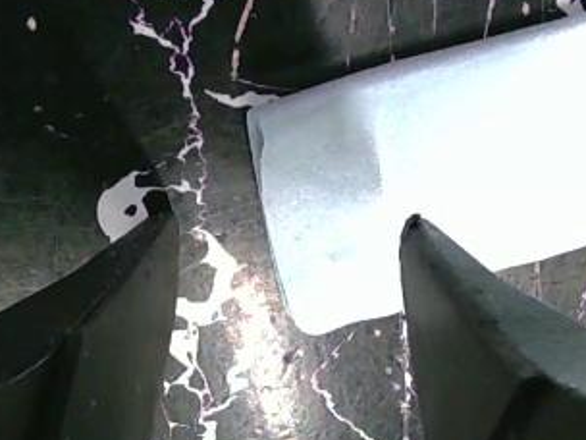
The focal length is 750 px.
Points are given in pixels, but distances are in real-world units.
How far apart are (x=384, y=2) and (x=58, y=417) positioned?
0.10 meters

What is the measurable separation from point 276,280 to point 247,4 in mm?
65

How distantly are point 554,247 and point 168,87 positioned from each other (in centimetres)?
11.1

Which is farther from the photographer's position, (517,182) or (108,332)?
(517,182)

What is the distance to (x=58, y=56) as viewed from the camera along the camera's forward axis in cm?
12.6

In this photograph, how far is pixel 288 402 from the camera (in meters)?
0.20

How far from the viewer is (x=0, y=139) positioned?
0.13 meters

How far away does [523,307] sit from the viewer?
0.325 ft

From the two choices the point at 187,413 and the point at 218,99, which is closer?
the point at 218,99

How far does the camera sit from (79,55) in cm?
12.7

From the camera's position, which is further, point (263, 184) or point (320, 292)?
point (320, 292)

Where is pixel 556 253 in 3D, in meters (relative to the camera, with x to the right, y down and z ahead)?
(0.068, 0.008, 0.195)

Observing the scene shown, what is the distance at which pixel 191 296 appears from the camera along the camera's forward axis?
0.543 ft

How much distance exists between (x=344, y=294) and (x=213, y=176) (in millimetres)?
48

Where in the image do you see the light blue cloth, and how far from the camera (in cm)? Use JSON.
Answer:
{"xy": [546, 147], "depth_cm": 17.2}

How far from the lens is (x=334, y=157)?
0.506ft

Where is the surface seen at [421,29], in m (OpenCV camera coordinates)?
(0.025, -0.038, 0.145)

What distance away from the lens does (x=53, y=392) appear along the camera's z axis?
7.8 centimetres
